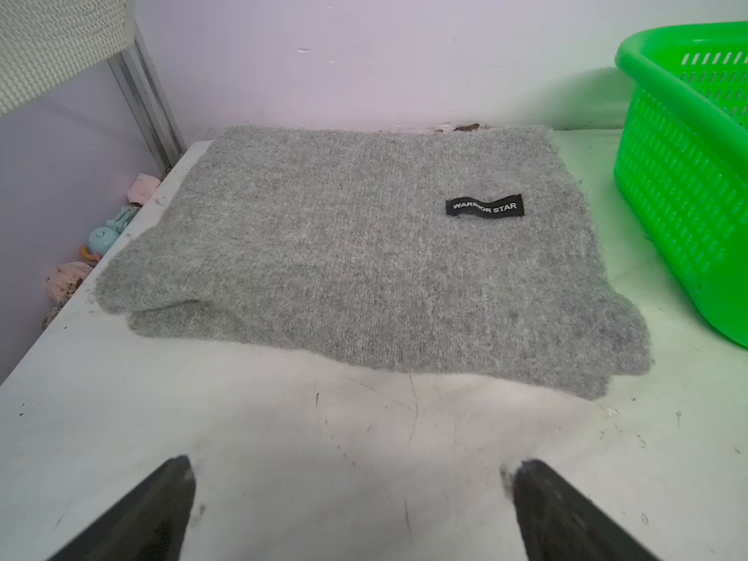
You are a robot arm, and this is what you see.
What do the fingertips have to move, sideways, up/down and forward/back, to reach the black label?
9.5 centimeters right, 3.4 centimeters up, 15.4 centimeters forward
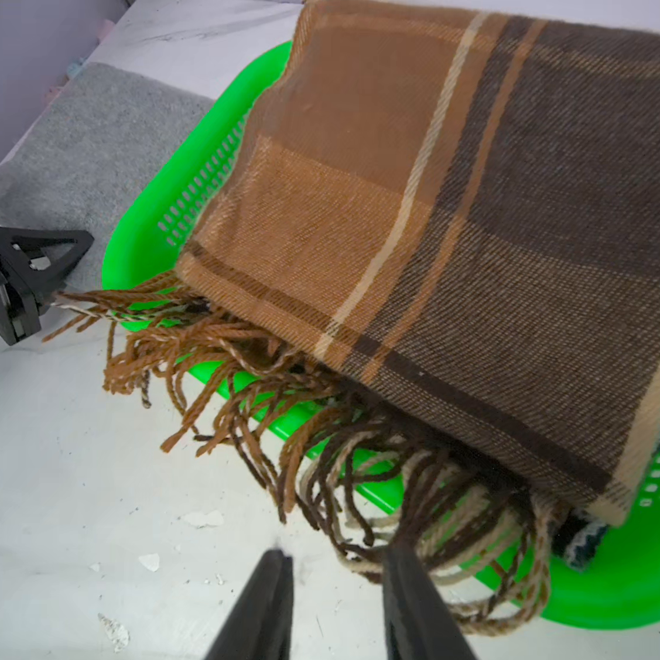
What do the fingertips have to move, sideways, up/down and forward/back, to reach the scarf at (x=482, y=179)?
7.9 centimeters right, 6.8 centimeters up, 16.7 centimeters forward
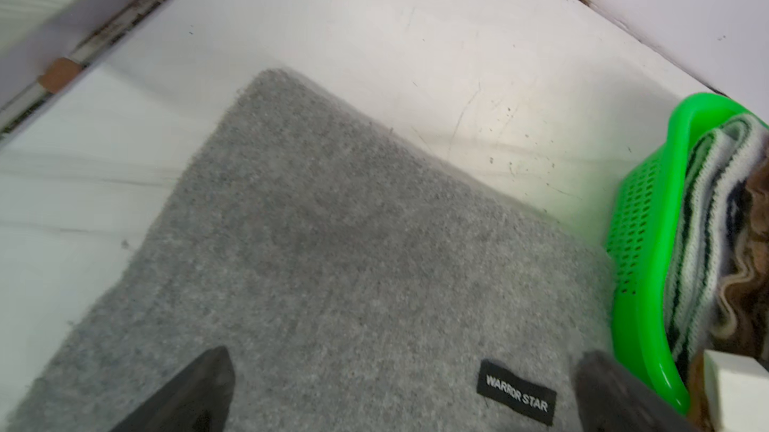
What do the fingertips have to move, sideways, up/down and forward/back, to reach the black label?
7.0 centimeters right, 13.1 centimeters down, 7.5 centimeters forward
